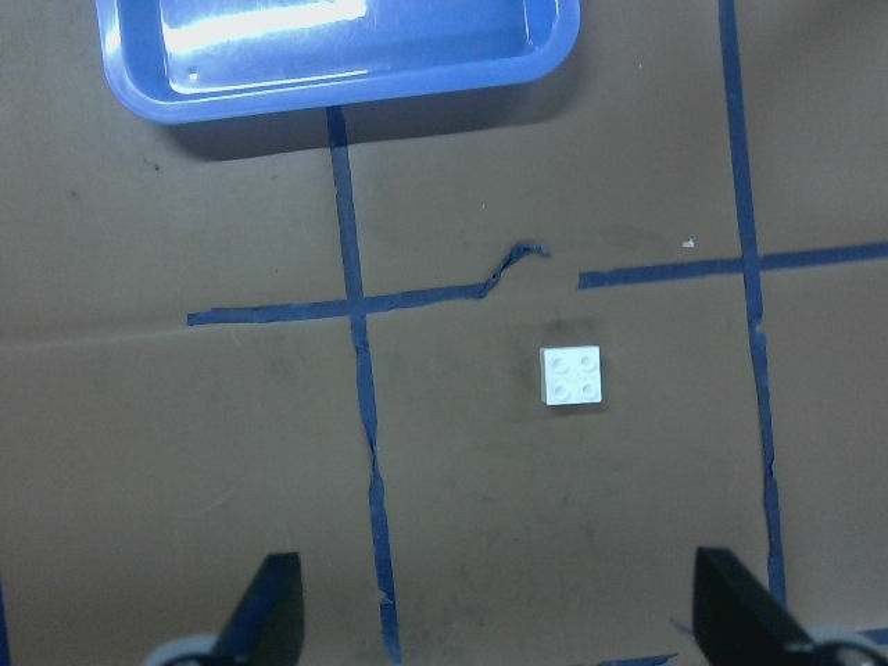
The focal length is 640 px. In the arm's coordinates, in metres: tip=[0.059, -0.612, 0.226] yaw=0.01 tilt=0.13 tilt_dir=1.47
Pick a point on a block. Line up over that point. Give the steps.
Block: at (569, 368)
Spot straight below the gripper: (463, 444)
Offset right in the picture ≈ 0.060 m
Offset up in the picture ≈ 0.046 m
Picture right, in the arm's axes = (cos(yaw), sin(yaw)) = (cos(0.01), sin(0.01)) = (1.000, 0.010)
Picture up, in the arm's axes = (-sin(yaw), cos(yaw)) = (-0.010, 1.000)
Move = offset right × picture right + offset up × picture up = 0.060 × (1.000, 0.010) + 0.046 × (-0.010, 1.000) = (0.060, 0.047) m
Goal = tip + move = (0.059, -0.612) + (0.060, 0.047) = (0.119, -0.565) m
Length of the move = √(0.060² + 0.047²) = 0.076 m
Already lined up (within 0.02 m)? 0.076 ≥ 0.02, so no
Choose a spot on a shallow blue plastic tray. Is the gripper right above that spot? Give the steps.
Shallow blue plastic tray: at (186, 61)
Spot straight below the gripper: (463, 444)
Offset right in the picture ≈ -0.163 m
Offset up in the picture ≈ 0.231 m
Picture right, in the arm's axes = (cos(yaw), sin(yaw)) = (cos(0.01), sin(0.01)) = (1.000, 0.010)
Picture up, in the arm's axes = (-sin(yaw), cos(yaw)) = (-0.010, 1.000)
Move = offset right × picture right + offset up × picture up = -0.163 × (1.000, 0.010) + 0.231 × (-0.010, 1.000) = (-0.165, 0.229) m
Goal = tip + move = (0.059, -0.612) + (-0.165, 0.229) = (-0.106, -0.383) m
Length of the move = √((-0.165)² + 0.229²) = 0.282 m
Lined up (within 0.02 m)? 0.282 ≥ 0.02, so no
